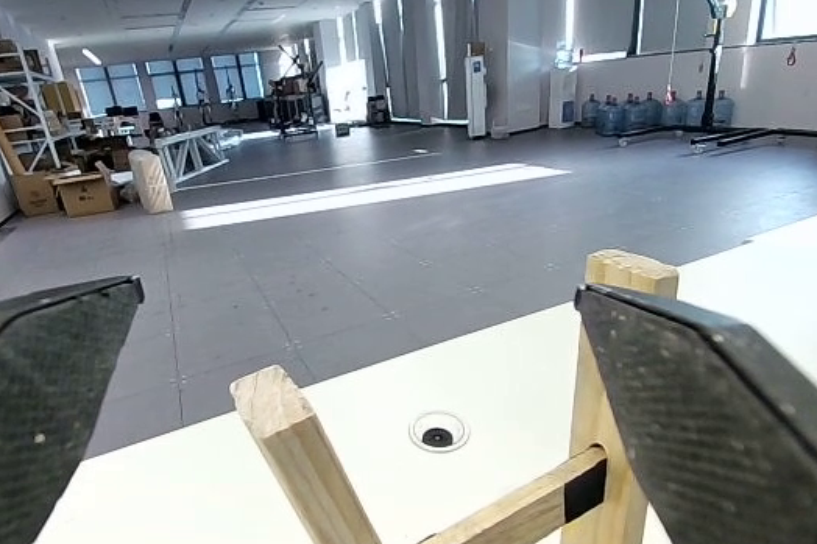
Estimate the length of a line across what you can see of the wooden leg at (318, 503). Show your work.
Real size ≈ 1.7 cm
Edge pixels: (299, 515), (349, 486)
Apparent size = sqrt((349 - 299)^2 + (515 - 486)^2) = 58 px
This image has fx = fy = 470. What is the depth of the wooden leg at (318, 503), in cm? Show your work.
Depth = focal length * real size / apparent size = 470 * 1.7 / 58 = 13.8 cm
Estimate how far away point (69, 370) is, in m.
0.074
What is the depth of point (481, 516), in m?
0.199
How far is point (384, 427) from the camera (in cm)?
47.1
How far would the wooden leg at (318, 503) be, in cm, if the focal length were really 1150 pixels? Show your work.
Depth = focal length * real size / apparent size = 1150 * 1.7 / 58 = 33.7 cm
